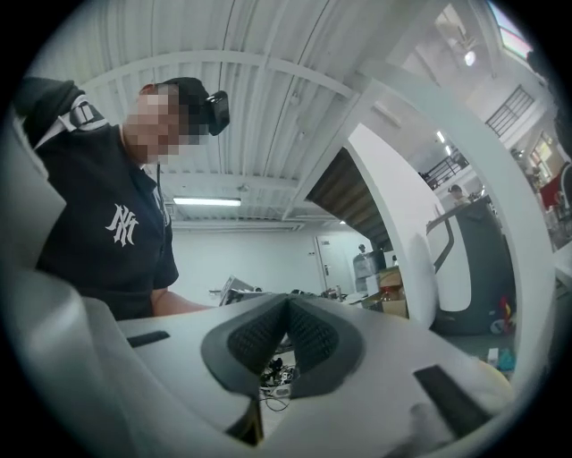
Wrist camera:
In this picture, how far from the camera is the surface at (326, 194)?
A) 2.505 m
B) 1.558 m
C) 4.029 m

A) 2.505 m

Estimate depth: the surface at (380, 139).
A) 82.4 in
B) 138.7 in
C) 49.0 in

A) 82.4 in

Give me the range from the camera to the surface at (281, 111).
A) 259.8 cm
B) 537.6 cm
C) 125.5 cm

C) 125.5 cm

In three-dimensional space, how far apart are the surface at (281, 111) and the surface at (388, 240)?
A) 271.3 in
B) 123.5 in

B) 123.5 in

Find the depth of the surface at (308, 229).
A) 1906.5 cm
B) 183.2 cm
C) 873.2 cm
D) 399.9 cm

D) 399.9 cm

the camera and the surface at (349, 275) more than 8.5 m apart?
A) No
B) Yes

A) No

